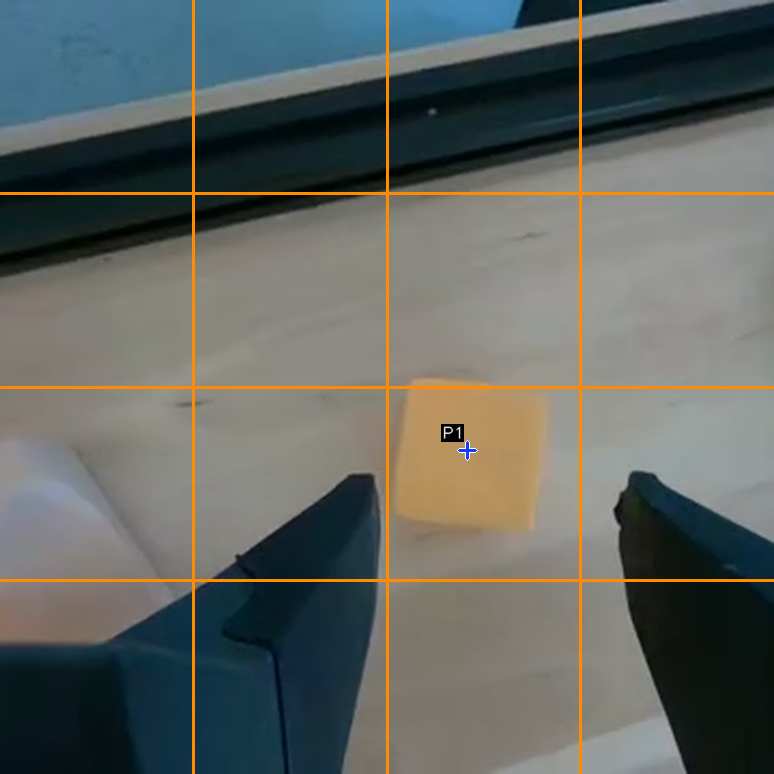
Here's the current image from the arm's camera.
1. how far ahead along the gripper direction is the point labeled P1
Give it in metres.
About 0.039 metres.
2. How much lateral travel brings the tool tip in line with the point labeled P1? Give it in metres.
Left 0.002 metres.
